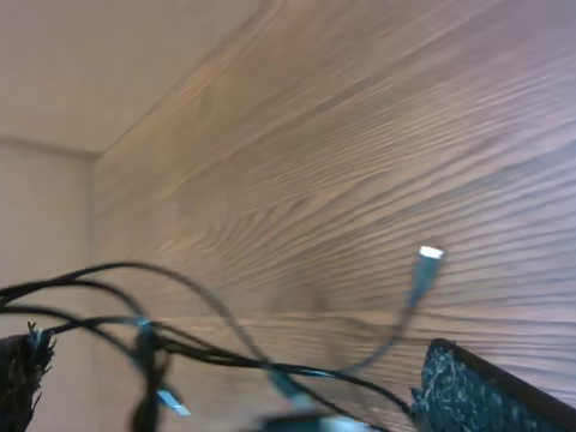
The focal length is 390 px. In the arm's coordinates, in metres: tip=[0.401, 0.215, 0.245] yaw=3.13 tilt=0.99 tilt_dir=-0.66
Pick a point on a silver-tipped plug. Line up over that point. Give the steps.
Silver-tipped plug: pixel (429, 255)
Going straight down, the gripper lands at: (534, 292)
Error right in the picture ≈ -0.068 m
Error up in the picture ≈ 0.024 m
Picture right, in the arm's axes = (cos(yaw), sin(yaw)) = (cos(3.13), sin(3.13)) = (-1.000, 0.012)
Picture up, in the arm's axes = (-sin(yaw), cos(yaw)) = (-0.012, -1.000)
Move = error right × picture right + error up × picture up = -0.068 × (-1.000, 0.012) + 0.024 × (-0.012, -1.000) = (0.068, -0.025) m
Target = tip + move = (0.401, 0.215) + (0.068, -0.025) = (0.469, 0.190) m
Length of the move = √(0.068² + (-0.025)²) = 0.072 m
Lined up before moving (within 0.02 m)? 0.072 ≥ 0.02, so no
